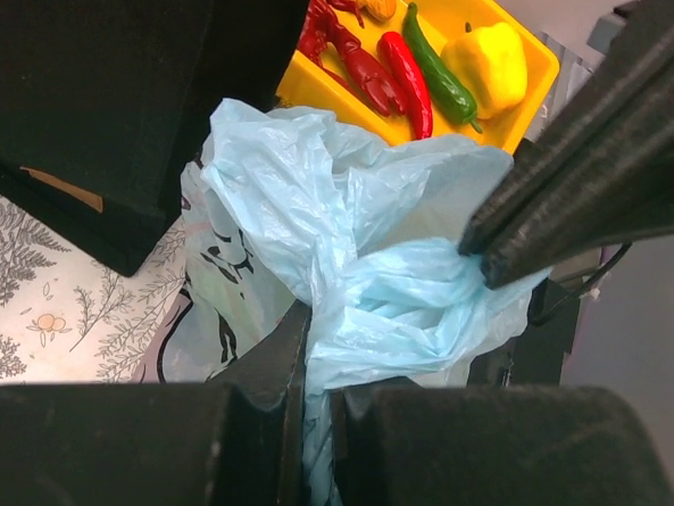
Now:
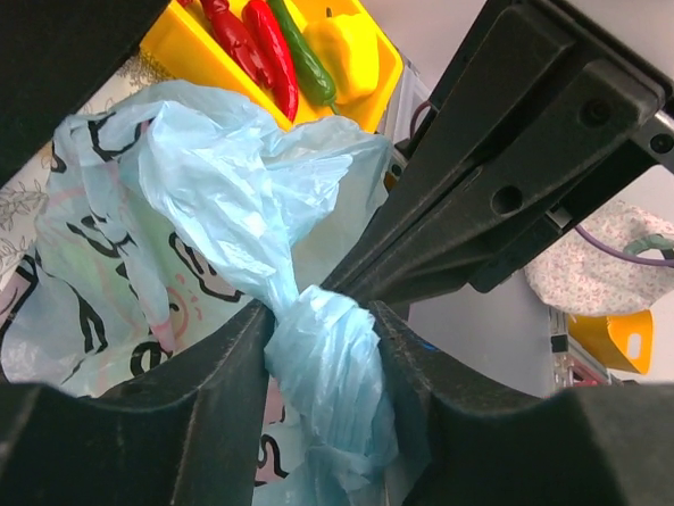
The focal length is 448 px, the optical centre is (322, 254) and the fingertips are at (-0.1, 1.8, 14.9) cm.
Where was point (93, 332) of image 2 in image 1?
[228, 345]
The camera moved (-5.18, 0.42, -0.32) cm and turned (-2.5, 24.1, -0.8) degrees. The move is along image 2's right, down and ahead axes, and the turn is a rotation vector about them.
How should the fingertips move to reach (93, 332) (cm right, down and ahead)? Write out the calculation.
Match in image 1: (228, 345)
Lens distortion: small
With the camera's turn undone = (228, 345) rotated by (2.5, -24.1, 0.8) degrees = (-2, 338)
Disparity in x = -2 − 93 = -95 px
Pixels from centre = -2 − 322 = -324 px
Depth = (focal length × move right − pixels from centre × move ahead) ÷ disparity = (448 × (-5.18) − (-324) × (-0.32)) ÷ (-95) = (-2320.64 − 103.68) ÷ (-95) = -2424.32 ÷ (-95) = 25.5 cm
Right of the camera ≈ -13.2 cm
Down from the camera ≈ 4.5 cm
From the fingertips = (right, down, depth) − fingertips = (-13.2, 4.5, 25.5) − (-0.1, 1.8, 14.9) = (-13.1, 2.7, 10.6) cm
Would the fingertips close on that exact spot? no
